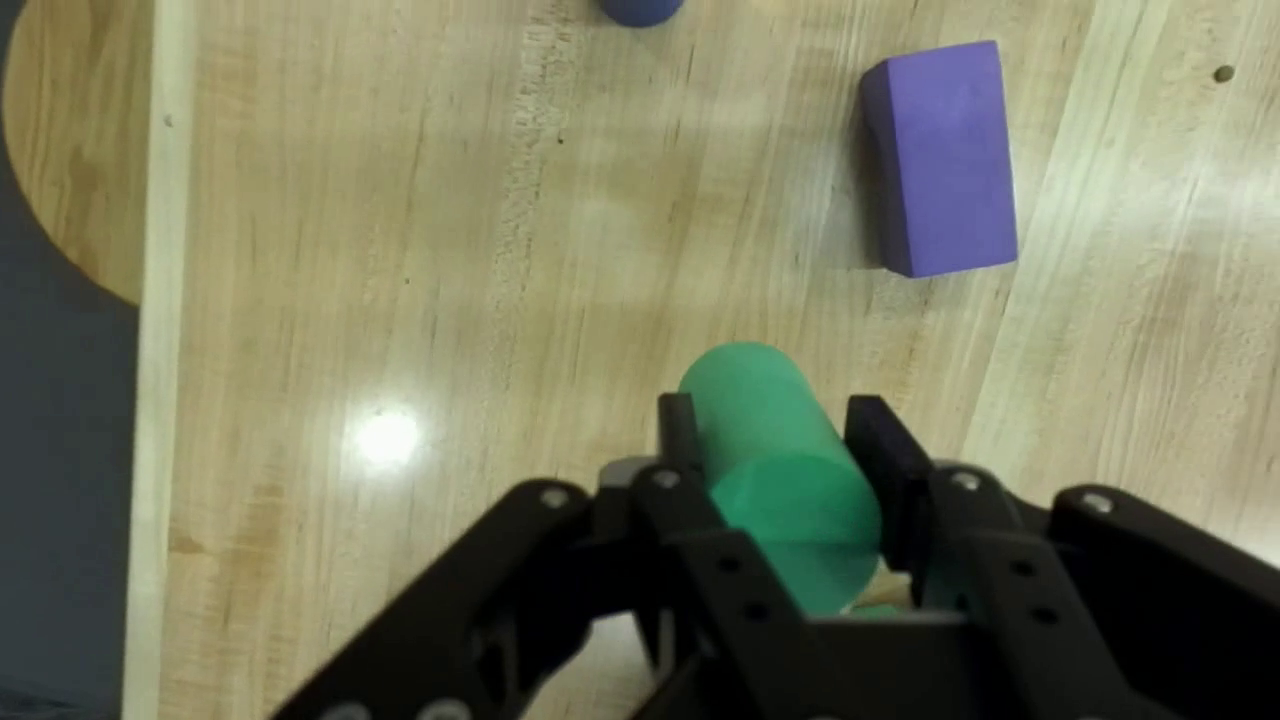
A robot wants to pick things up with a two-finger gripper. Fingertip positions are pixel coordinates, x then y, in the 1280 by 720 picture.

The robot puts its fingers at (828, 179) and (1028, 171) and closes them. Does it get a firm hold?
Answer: Yes

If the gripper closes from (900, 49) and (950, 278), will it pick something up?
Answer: Yes

